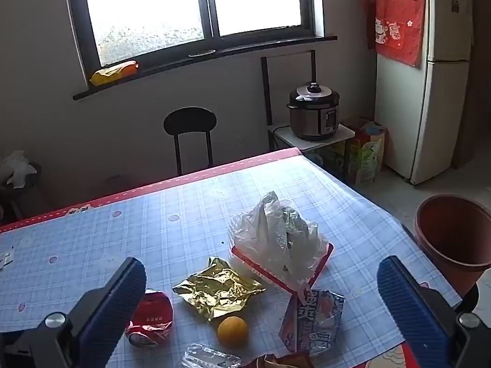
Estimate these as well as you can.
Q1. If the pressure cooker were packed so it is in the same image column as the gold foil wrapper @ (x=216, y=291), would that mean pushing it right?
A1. No

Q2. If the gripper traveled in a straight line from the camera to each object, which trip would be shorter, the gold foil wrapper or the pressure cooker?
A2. The gold foil wrapper

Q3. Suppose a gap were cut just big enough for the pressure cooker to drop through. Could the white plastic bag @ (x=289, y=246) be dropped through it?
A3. Yes

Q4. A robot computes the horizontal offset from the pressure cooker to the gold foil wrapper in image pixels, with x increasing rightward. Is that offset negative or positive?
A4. Negative

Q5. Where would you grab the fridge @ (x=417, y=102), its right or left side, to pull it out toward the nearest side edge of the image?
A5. Right

